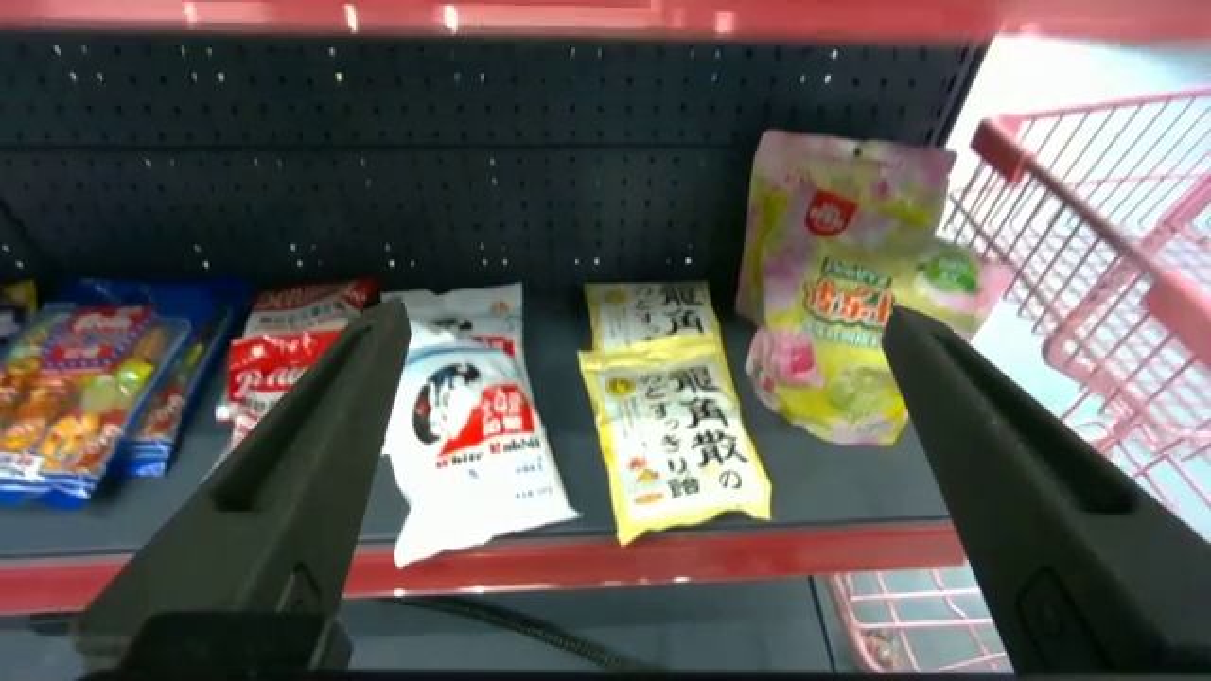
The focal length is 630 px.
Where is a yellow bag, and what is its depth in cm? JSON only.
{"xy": [684, 464], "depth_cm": 46.6}
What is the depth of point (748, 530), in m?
0.452
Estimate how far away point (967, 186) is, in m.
0.518
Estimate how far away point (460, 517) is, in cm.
42.2
